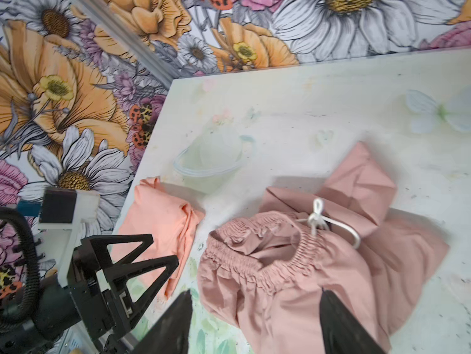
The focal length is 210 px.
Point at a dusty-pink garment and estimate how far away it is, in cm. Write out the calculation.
Position in the image: (266, 268)
Endpoints: (245, 337), (396, 210)
Span in the image = sqrt((396 - 245)^2 + (337 - 210)^2) = 197 px
True span ≈ 31.5 cm
Distance from the camera = focal length * true span / span in the image = 210 * 31.5 / 197 = 33.6 cm
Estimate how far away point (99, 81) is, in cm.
60.9
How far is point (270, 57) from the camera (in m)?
0.551
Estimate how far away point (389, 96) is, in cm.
39.4
